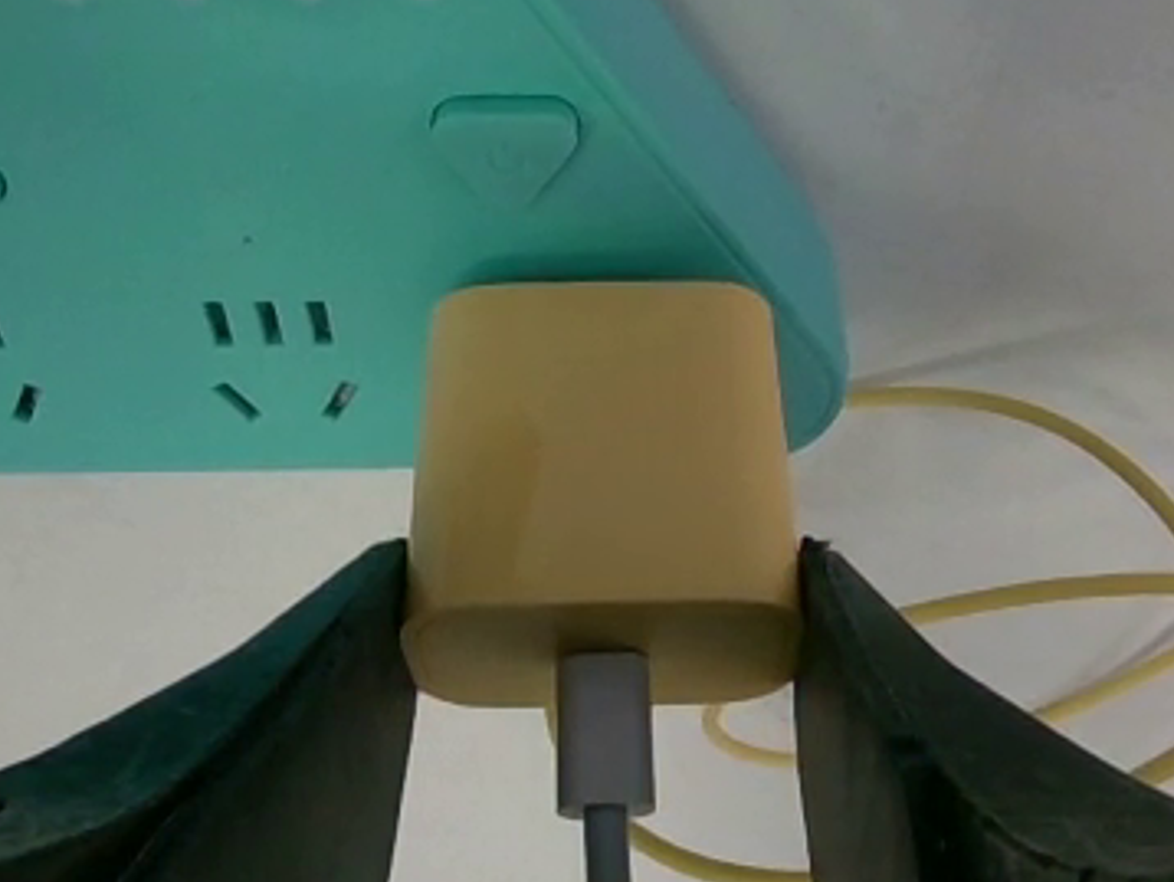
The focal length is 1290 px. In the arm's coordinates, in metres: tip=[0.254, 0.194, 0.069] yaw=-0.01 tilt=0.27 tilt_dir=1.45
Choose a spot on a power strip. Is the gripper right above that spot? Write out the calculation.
Power strip: pixel (165, 254)
Spot straight below the gripper: (604, 573)
Gap right in the picture ~ -0.049 m
Gap up in the picture ~ 0.032 m
Picture right, in the arm's axes = (cos(yaw), sin(yaw)) = (cos(-0.01), sin(-0.01)) = (1.000, -0.010)
Picture up, in the arm's axes = (-sin(yaw), cos(yaw)) = (0.010, 1.000)
Move = gap right * picture right + gap up * picture up = -0.049 * (1.000, -0.010) + 0.032 * (0.010, 1.000) = (-0.049, 0.032) m
Goal = tip + move = (0.254, 0.194) + (-0.049, 0.032) = (0.205, 0.226) m
Distance to move = sqrt((-0.049)**2 + 0.032**2) = 0.059 m
Lined up (within 0.02 m)? 0.059 >= 0.02, so no
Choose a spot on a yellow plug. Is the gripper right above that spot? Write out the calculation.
Yellow plug: pixel (598, 493)
Spot straight below the gripper: (604, 573)
Gap right in the picture ~ 0.001 m
Gap up in the picture ~ 0.016 m
Picture right, in the arm's axes = (cos(yaw), sin(yaw)) = (cos(-0.01), sin(-0.01)) = (1.000, -0.010)
Picture up, in the arm's axes = (-sin(yaw), cos(yaw)) = (0.010, 1.000)
Move = gap right * picture right + gap up * picture up = 0.001 * (1.000, -0.010) + 0.016 * (0.010, 1.000) = (0.001, 0.016) m
Goal = tip + move = (0.254, 0.194) + (0.001, 0.016) = (0.255, 0.210) m
Distance to move = sqrt(0.001**2 + 0.016**2) = 0.016 m
Lined up (within 0.02 m)? 0.016 < 0.02, so yes
